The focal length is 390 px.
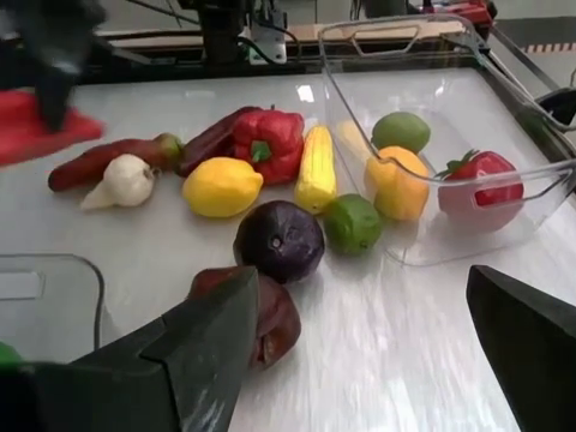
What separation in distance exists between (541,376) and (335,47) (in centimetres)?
59.8

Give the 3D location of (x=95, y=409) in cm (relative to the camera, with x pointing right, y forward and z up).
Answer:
(-2.3, 4.8, -2.3)

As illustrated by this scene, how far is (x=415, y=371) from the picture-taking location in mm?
264

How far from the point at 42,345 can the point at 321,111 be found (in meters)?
0.372

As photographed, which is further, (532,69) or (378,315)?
(532,69)

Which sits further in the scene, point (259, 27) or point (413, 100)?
point (259, 27)

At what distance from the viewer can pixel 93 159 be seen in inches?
15.77

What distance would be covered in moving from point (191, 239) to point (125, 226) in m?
0.067

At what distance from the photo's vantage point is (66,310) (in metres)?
0.318

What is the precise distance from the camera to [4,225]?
38.6 centimetres

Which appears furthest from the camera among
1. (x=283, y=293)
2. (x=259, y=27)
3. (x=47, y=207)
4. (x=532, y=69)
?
(x=532, y=69)

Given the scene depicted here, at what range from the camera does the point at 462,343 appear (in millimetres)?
275

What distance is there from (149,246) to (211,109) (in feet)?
0.733

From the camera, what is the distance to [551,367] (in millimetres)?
67

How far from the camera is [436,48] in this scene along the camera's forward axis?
1.890 feet

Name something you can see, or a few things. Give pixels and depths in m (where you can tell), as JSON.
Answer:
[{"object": "red pepper", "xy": [265, 136], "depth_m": 0.384}, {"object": "red strawberry", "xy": [479, 183], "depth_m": 0.245}, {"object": "yellow-orange fruit", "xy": [401, 181]}, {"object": "white garlic", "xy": [120, 183], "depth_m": 0.372}, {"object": "corn cob", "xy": [317, 167], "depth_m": 0.364}, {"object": "lemon", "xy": [223, 187], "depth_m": 0.349}]

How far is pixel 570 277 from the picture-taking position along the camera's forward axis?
306mm

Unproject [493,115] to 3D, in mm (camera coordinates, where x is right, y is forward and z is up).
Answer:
(260, 471, 127)
